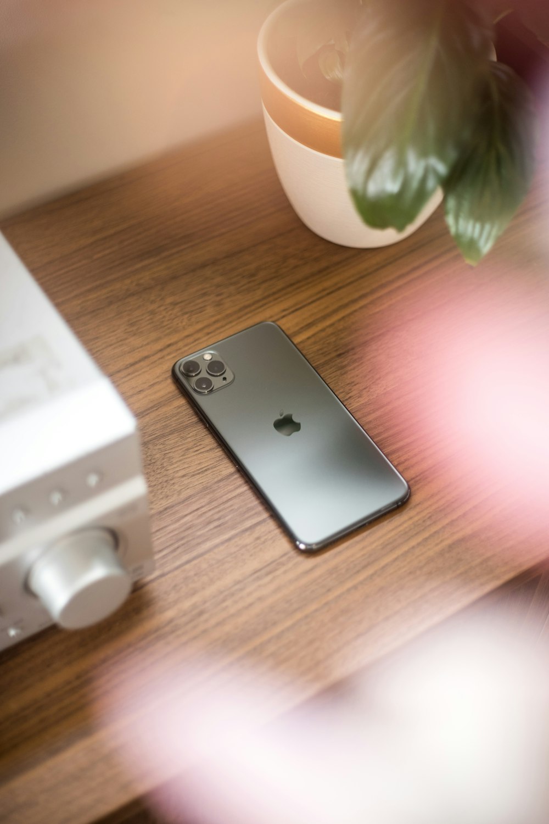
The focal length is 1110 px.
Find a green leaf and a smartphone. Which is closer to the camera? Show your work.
Green leaf: at (492, 165), depth ≈ 59.3 cm
Smartphone: at (289, 434), depth ≈ 69.6 cm
Depths: 59.3 < 69.6
Answer: green leaf
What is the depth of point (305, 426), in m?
0.70
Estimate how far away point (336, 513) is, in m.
0.66
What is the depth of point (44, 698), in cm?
60.6
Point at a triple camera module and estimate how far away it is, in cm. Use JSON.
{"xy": [206, 372], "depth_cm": 71.8}
